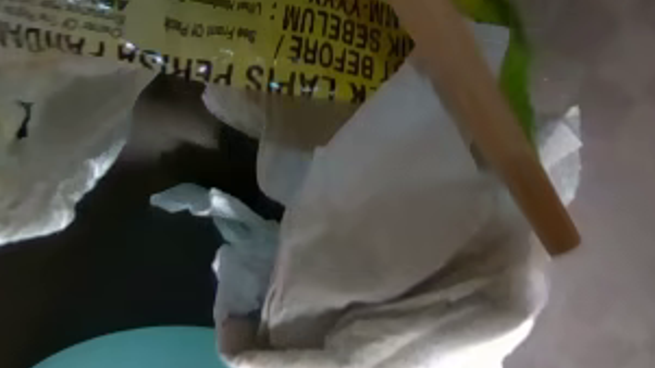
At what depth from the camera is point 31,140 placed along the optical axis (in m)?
0.11

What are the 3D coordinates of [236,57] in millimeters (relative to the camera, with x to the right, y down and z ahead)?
(-11, -15, 87)

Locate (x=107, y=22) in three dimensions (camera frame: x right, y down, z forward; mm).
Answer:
(-26, -19, 85)

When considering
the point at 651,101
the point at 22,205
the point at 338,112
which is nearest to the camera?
the point at 338,112

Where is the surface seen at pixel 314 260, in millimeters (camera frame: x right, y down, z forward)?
(-2, 10, 93)

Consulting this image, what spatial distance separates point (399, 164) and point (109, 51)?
37 millimetres

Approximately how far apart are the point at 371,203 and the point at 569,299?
0.09 metres

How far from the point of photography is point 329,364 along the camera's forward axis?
0.10 metres

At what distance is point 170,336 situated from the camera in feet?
0.47

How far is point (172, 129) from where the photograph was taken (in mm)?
140

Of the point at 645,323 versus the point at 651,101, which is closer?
the point at 651,101

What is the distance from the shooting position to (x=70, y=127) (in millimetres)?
114

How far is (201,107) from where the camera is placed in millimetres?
139

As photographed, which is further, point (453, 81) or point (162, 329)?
point (162, 329)

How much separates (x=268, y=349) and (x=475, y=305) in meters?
0.03

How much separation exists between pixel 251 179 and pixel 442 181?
65 millimetres

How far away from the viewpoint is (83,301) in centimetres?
15.4

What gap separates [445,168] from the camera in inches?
3.36

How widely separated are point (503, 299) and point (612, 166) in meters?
0.07

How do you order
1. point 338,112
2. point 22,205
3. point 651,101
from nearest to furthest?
point 338,112 < point 22,205 < point 651,101

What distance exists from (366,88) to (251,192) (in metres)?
0.06

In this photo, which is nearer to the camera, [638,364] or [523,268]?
[523,268]

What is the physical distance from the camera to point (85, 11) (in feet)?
0.28
